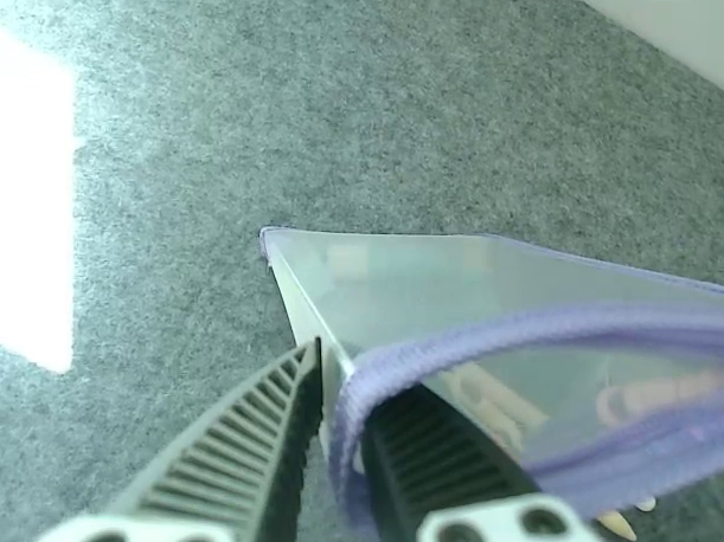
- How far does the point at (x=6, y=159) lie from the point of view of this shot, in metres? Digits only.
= 0.274
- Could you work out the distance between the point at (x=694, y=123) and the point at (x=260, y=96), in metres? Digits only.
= 0.333
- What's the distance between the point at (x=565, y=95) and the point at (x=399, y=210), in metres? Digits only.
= 0.167
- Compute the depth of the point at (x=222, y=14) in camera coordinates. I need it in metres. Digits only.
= 0.333
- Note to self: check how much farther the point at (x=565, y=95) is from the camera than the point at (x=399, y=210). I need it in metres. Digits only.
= 0.063
